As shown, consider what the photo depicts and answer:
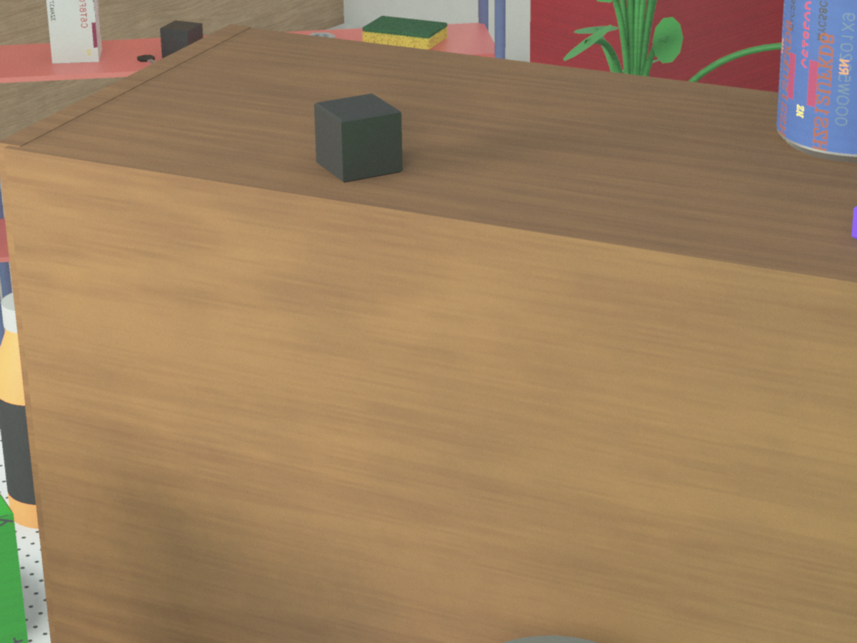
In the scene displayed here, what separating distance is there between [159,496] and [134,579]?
0.050 meters

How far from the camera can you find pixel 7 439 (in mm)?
1090

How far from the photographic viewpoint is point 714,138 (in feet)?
2.791

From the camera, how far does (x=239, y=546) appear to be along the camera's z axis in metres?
0.881

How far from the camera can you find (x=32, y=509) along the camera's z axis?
110.1 centimetres

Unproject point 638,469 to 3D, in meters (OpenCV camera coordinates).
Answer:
(0.081, 0.057, 0.777)

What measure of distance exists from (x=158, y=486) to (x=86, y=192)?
137 millimetres

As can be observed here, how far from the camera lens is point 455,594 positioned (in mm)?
839

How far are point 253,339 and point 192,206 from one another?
0.061 meters

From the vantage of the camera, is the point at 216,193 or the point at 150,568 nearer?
the point at 216,193

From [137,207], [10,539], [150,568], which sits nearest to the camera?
[10,539]

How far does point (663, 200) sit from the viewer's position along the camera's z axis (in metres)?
0.785

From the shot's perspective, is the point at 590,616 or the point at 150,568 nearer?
the point at 590,616

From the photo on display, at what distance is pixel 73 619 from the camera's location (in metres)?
0.943

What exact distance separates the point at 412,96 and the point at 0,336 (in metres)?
2.238

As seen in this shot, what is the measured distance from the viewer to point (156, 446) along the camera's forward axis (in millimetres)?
879

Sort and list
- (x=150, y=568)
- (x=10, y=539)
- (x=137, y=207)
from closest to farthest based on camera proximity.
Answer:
(x=10, y=539) → (x=137, y=207) → (x=150, y=568)

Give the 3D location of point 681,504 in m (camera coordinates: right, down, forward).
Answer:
(0.097, 0.070, 0.774)

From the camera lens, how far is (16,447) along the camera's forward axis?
1088 mm

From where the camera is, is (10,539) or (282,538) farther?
(282,538)

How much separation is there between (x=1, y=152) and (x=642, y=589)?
1.071ft

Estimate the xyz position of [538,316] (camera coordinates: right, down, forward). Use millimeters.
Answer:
(42, -2, 770)

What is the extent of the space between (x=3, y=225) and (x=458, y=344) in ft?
7.985
